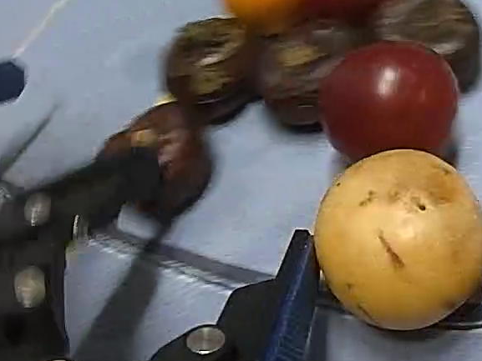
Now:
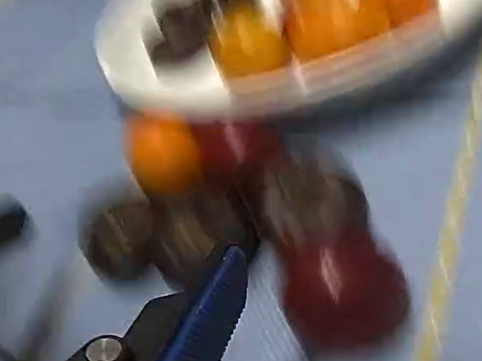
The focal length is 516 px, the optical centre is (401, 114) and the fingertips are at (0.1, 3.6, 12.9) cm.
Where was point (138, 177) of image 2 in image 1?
[233, 9]
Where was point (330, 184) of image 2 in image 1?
[451, 9]
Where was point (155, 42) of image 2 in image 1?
out of view
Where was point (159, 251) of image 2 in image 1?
[258, 79]
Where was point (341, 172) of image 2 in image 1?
[459, 2]
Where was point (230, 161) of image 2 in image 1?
out of view
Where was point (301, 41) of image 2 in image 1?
out of view
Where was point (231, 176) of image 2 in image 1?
[342, 1]
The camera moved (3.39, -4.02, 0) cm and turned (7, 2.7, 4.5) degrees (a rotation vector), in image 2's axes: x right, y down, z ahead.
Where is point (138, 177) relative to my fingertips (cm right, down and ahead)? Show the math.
In image 1: (233, 9)
Lens distortion: too large to triangulate
Depth by eye ≈ 20.3 cm
Right of the camera ≈ -11.5 cm
Down from the camera ≈ 2.7 cm
From the fingertips = (right, down, depth) - fingertips = (-11.5, 2.7, 20.3) - (0.1, 3.6, 12.9) = (-11.6, -0.9, 7.4) cm
Would the fingertips close on that exact spot? no
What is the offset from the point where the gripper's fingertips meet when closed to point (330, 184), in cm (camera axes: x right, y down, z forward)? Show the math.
In image 1: (451, 9)
Lens distortion: small
With the camera's turn undone = (451, 9) rotated by (-7, -2.7, -4.5) degrees = (420, 71)
Parallax in y = 71 - 184 = -113 px
Pixels from centre = 71 - 114 = -43 px
Depth = (focal length × move down - pixels from centre × move ahead) / parallax = (516 × (-4.02) - (-43) × 0) / (-113) = (-2074.32 - 0) / (-113) = -2074.32 / (-113) = 18.4 cm
Right of the camera = (x - centre x) × depth / focal length = (330 - 401) × 18.4 / 516 = -2.5 cm
Down from the camera = (y - centre y) × depth / focal length = (184 - 114) × 18.4 / 516 = 2.5 cm
From the fingertips = (right, down, depth) - fingertips = (-2.5, 2.5, 18.4) - (0.1, 3.6, 12.9) = (-2.6, -1.1, 5.5) cm
Would the fingertips close on that exact spot? no
